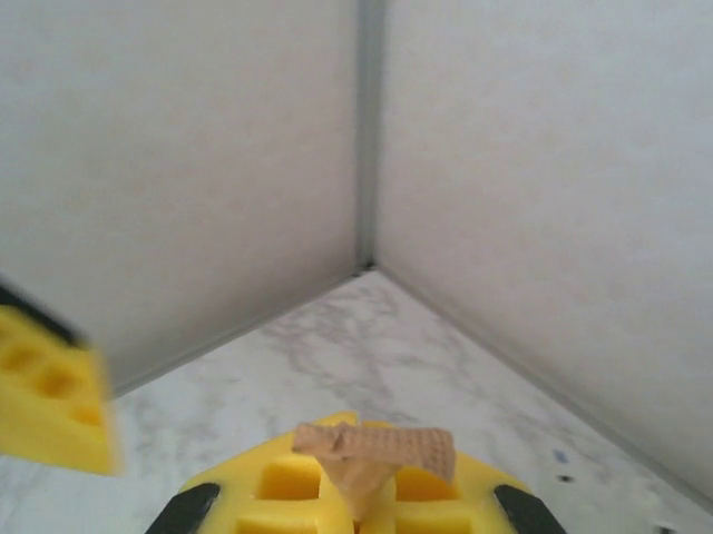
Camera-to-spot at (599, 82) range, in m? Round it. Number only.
0.43
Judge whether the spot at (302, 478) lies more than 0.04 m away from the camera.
Yes
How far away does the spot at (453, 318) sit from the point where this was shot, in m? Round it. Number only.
0.75
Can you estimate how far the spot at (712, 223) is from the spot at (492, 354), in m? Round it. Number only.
0.35
